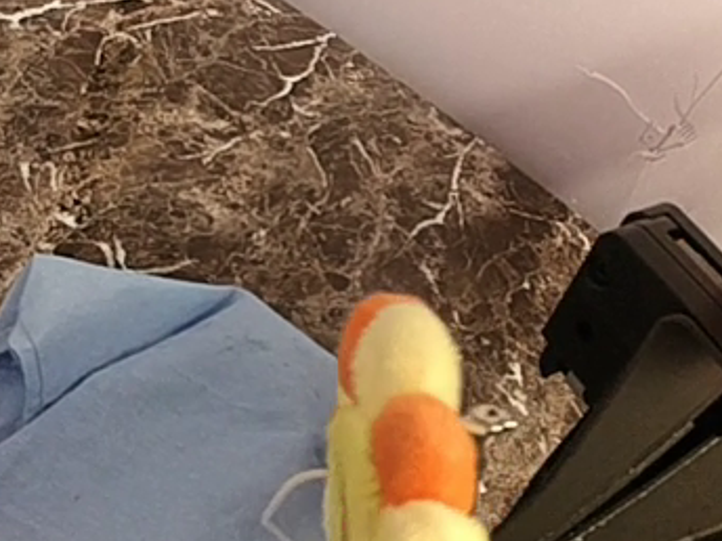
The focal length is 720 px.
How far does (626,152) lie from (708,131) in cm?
8.8

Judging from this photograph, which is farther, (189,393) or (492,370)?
(492,370)

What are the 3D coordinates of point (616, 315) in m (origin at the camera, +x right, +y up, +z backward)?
(0.058, -0.010, -0.156)

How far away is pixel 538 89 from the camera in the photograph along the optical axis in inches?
27.48

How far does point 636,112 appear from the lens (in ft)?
2.173

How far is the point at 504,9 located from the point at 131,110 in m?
0.391

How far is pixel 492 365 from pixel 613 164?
33.4 cm

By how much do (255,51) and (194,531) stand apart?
0.485 metres

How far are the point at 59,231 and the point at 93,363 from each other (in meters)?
0.151

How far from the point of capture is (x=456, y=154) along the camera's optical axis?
636mm

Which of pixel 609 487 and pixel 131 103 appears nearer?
pixel 609 487

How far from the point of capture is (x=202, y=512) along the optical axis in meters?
0.194

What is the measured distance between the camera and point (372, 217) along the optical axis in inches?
20.16

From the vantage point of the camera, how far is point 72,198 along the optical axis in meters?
0.393

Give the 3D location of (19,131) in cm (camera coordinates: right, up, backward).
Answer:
(-21.1, 8.8, -40.8)

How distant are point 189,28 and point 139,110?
5.43 inches

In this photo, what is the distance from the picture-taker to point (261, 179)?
1.584ft

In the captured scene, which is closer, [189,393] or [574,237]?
[189,393]

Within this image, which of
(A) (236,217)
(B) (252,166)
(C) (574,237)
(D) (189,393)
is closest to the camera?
(D) (189,393)

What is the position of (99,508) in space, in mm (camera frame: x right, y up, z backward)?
(-81, -73, -205)

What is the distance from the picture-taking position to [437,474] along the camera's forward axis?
69 millimetres

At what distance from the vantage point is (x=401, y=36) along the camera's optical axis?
2.419 feet

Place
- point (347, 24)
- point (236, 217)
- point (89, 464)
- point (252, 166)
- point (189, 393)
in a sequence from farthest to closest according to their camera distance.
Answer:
point (347, 24) > point (252, 166) > point (236, 217) > point (189, 393) > point (89, 464)
